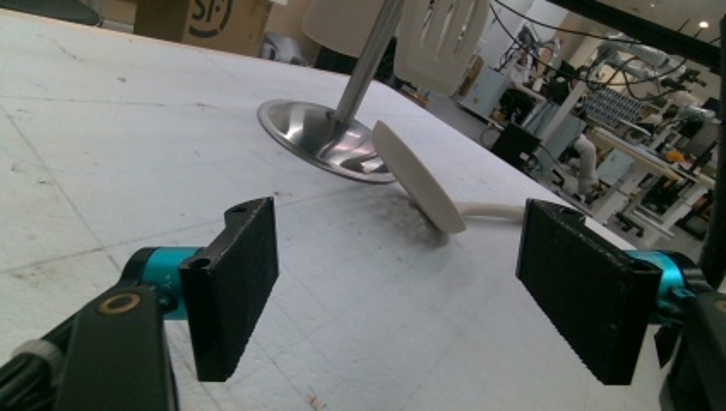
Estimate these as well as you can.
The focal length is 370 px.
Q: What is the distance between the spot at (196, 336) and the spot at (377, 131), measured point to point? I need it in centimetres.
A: about 20.0 centimetres
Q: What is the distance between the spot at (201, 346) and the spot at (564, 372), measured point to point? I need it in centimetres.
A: about 22.6 centimetres
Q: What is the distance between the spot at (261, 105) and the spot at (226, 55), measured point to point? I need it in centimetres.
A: about 13.5 centimetres
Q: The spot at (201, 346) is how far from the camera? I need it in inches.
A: about 2.7 inches
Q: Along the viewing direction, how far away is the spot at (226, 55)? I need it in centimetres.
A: about 43.1 centimetres
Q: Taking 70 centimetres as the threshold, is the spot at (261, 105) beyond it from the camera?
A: nope
